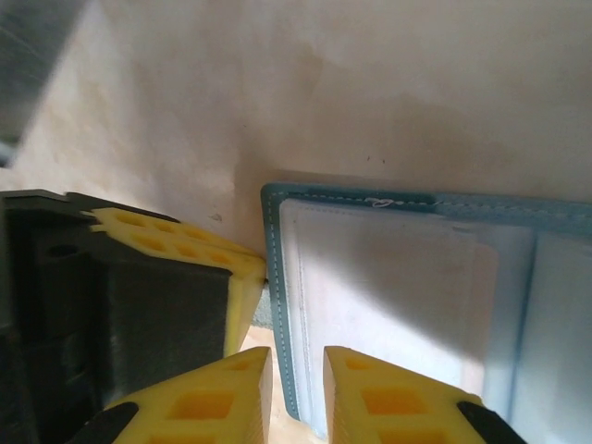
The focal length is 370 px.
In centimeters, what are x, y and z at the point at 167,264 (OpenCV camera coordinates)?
(-3.3, 1.0, 9.3)

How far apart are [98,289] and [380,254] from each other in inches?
2.90

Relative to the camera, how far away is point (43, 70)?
19.5 centimetres

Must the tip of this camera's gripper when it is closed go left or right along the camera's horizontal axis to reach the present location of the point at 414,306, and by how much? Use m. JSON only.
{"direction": "right", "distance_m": 0.033}

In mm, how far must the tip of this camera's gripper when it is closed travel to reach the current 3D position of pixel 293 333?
42

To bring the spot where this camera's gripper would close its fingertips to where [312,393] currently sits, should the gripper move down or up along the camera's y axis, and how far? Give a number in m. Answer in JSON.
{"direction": "down", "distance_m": 0.029}

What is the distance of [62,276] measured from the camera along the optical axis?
0.264 feet

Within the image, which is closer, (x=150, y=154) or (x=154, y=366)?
(x=154, y=366)

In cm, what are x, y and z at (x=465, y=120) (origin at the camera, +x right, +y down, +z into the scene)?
(4.1, -2.6, 8.8)

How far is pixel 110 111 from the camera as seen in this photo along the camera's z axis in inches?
6.78

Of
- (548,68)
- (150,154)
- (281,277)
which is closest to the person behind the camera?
(548,68)

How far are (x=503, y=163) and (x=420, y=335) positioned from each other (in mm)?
51

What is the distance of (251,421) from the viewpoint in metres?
0.060

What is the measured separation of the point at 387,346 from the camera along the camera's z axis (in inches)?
4.39

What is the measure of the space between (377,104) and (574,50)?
0.043 m

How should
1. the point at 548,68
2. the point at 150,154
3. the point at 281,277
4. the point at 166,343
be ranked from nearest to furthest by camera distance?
1. the point at 548,68
2. the point at 166,343
3. the point at 281,277
4. the point at 150,154

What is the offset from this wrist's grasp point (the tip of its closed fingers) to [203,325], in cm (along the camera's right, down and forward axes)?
(-2.7, -0.7, 1.1)

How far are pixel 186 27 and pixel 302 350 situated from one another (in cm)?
12.4

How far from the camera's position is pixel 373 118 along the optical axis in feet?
0.331

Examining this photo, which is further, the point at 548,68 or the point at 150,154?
the point at 150,154

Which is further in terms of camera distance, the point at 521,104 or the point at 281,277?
the point at 281,277

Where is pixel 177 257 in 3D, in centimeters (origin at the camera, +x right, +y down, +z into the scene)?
(-3.3, 0.9, 10.0)

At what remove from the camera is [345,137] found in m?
0.108

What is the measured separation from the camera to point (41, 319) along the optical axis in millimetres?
79

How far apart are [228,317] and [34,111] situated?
19.9 centimetres

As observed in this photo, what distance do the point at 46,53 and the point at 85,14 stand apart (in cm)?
4.5

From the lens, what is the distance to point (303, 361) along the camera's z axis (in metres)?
0.136
